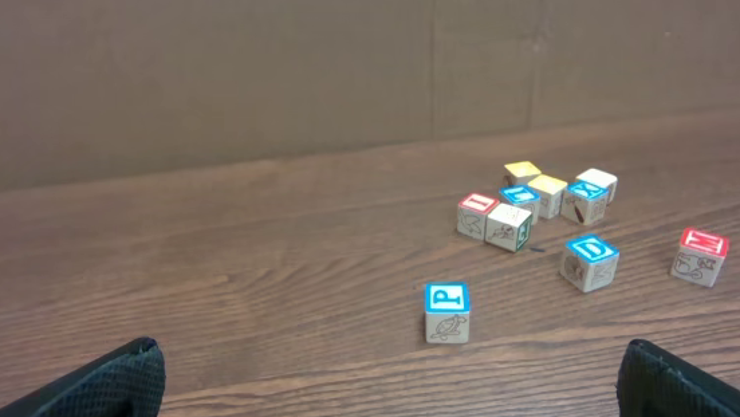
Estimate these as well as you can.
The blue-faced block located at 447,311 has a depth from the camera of 11.5in.
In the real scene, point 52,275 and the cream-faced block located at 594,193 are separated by 20.4in, point to point.
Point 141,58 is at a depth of 21.5in.
